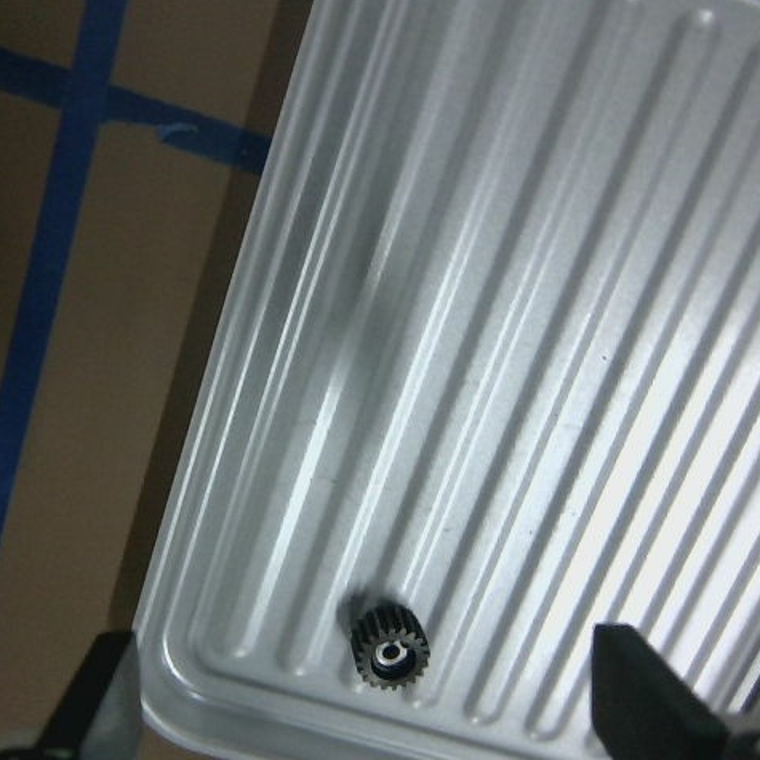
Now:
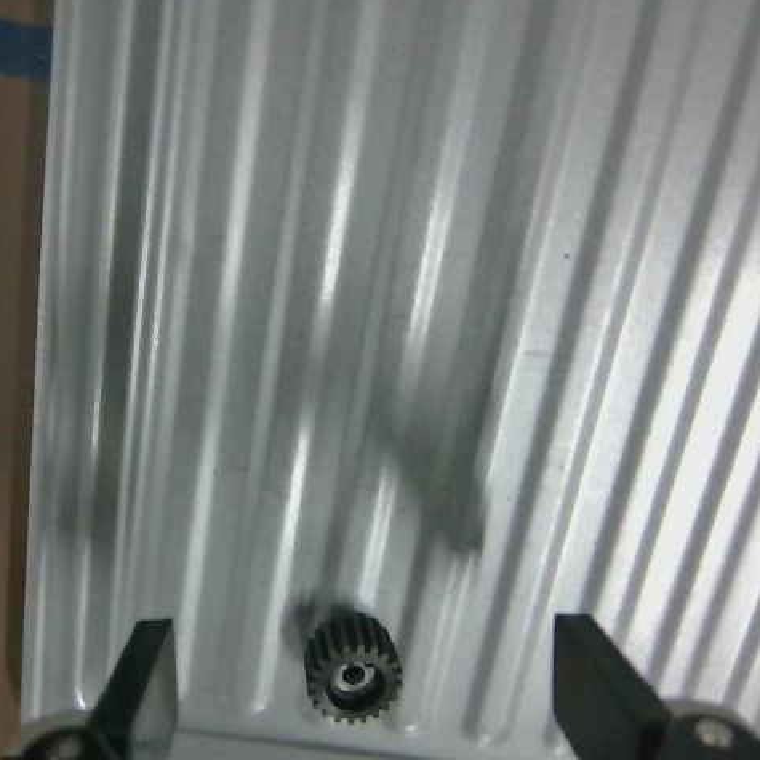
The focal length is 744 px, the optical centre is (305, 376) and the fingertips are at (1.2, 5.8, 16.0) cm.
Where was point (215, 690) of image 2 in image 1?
[274, 650]
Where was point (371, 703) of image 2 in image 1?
[403, 676]
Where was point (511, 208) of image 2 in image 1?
[570, 317]
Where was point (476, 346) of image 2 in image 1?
[526, 413]
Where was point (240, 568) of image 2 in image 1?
[314, 557]
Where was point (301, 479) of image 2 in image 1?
[376, 494]
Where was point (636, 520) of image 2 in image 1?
[624, 561]
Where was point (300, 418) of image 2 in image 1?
[384, 446]
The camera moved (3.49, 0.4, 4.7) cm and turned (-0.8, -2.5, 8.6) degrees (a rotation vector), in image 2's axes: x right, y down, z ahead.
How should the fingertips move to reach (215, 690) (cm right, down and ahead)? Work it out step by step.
Match in image 1: (274, 650)
Lens distortion: small
Without the rotation = (274, 650) rotated by (0.8, 2.5, -8.6) degrees = (347, 638)
Parallax in x = 347 - 215 = 132 px
Pixels from centre = 347 - 305 = 42 px
Depth = (focal length × move right - pixels from centre × move ahead) / parallax = (744 × 3.49 - 42 × 4.7) / 132 = (2596.56 - 197.4) / 132 = 2399.16 / 132 = 18.2 cm
Right of the camera = (x - centre x) × depth / focal length = (215 - 305) × 18.2 / 744 = -2.2 cm
Down from the camera = (y - centre y) × depth / focal length = (690 - 376) × 18.2 / 744 = 7.7 cm
Offset = (right, down, depth) - fingertips = (-2.2, 7.7, 18.2) - (1.2, 5.8, 16.0) = (-3.4, 1.9, 2.2) cm
Between the fingers? no
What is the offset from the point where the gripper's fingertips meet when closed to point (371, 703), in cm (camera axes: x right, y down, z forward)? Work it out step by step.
Match in image 1: (403, 676)
Lens distortion: small
Without the rotation = (403, 676) rotated by (0.8, 2.5, -8.6) degrees = (479, 646)
Parallax in x = 479 - 371 = 108 px
Pixels from centre = 479 - 305 = 174 px
Depth = (focal length × move right - pixels from centre × move ahead) / parallax = (744 × 3.49 - 174 × 4.7) / 108 = (2596.56 - 817.8) / 108 = 1778.76 / 108 = 16.5 cm
Right of the camera = (x - centre x) × depth / focal length = (371 - 305) × 16.5 / 744 = 1.5 cm
Down from the camera = (y - centre y) × depth / focal length = (703 - 376) × 16.5 / 744 = 7.3 cm
Offset = (right, down, depth) - fingertips = (1.5, 7.3, 16.5) - (1.2, 5.8, 16.0) = (0.3, 1.5, 0.5) cm
Between the fingers? maybe
